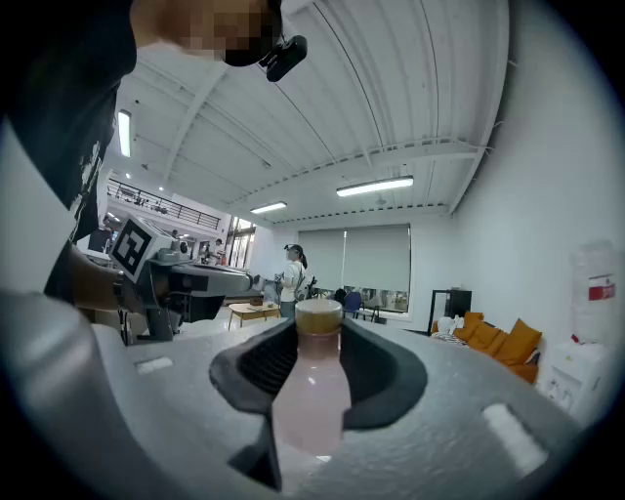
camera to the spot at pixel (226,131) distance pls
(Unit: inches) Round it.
66 inches
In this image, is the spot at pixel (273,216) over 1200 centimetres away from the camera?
no
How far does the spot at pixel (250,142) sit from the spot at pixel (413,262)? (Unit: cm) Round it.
433 centimetres
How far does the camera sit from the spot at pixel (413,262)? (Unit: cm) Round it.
332 centimetres
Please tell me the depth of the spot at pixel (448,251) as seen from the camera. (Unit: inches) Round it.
112 inches
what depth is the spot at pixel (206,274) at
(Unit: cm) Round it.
16 centimetres
